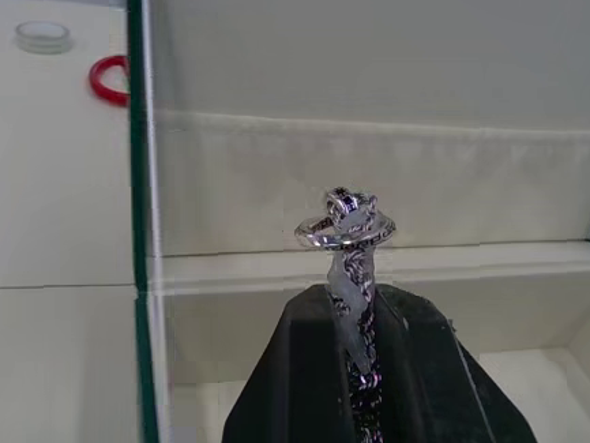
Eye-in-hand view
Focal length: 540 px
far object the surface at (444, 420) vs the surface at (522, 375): The surface at (522, 375)
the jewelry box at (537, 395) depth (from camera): 250 mm
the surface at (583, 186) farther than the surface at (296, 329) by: 171 mm
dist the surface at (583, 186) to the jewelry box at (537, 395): 102 mm
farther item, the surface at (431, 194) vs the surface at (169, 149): The surface at (431, 194)
